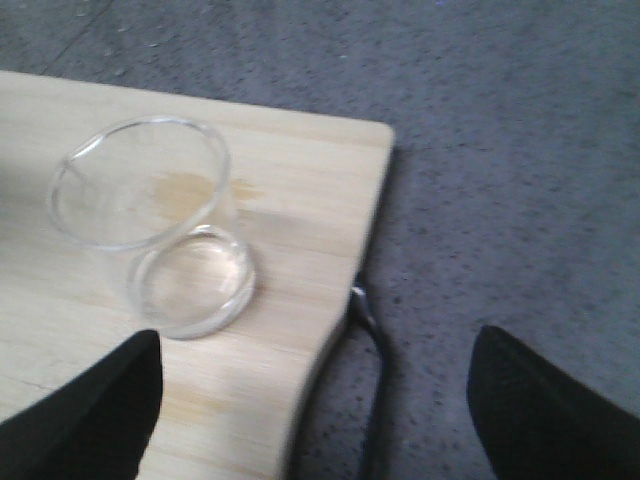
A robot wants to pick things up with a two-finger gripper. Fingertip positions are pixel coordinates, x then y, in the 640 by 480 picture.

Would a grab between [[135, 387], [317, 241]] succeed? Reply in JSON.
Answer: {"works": false, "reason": "slips"}

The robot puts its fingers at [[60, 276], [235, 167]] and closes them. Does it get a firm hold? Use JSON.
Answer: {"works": true}

